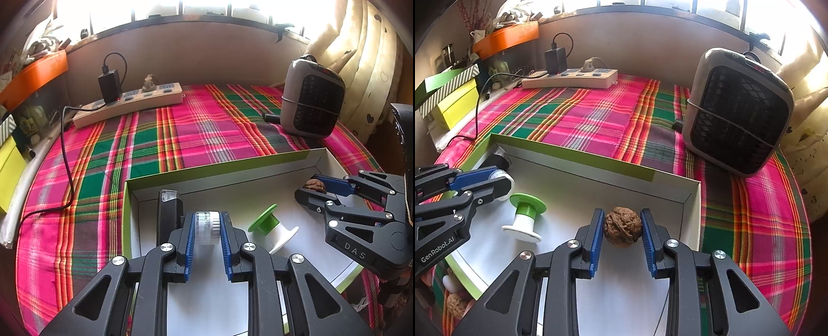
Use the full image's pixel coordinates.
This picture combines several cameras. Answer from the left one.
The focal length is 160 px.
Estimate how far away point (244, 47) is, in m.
0.35
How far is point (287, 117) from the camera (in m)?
0.22
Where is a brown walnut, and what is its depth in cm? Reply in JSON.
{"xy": [316, 184], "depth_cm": 14.6}
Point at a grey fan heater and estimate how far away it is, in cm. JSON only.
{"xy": [312, 100], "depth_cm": 18.4}
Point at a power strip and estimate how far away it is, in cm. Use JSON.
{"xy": [129, 102], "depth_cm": 26.7}
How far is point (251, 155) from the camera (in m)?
0.20
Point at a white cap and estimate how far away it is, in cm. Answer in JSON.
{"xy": [207, 228], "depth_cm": 11.0}
